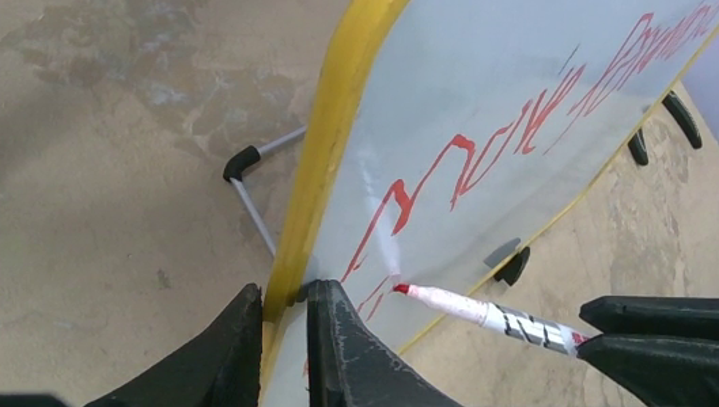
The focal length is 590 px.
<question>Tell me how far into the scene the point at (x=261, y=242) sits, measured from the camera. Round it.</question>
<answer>Maybe 13 in.</answer>
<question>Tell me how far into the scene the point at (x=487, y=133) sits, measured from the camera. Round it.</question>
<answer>Maybe 7 in.</answer>
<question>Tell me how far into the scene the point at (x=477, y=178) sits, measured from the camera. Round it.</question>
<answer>Maybe 8 in.</answer>
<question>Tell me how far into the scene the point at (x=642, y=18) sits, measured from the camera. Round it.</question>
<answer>Maybe 8 in.</answer>
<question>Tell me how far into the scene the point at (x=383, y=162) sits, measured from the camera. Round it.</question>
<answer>Maybe 5 in.</answer>
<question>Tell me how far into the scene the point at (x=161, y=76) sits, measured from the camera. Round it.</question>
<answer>Maybe 13 in.</answer>
